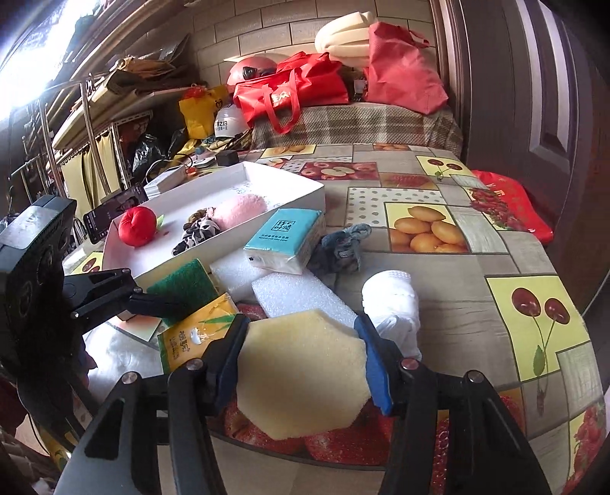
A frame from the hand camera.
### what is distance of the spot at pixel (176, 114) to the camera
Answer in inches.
Around 39.9in.

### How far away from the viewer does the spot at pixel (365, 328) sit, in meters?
Around 0.103m.

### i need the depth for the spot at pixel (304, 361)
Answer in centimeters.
Around 9.5cm.

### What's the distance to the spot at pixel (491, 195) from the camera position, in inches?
Around 12.3in.

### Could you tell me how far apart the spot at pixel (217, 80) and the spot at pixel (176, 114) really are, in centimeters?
Around 30.7cm.

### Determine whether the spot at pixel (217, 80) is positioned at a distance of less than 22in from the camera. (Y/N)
N.

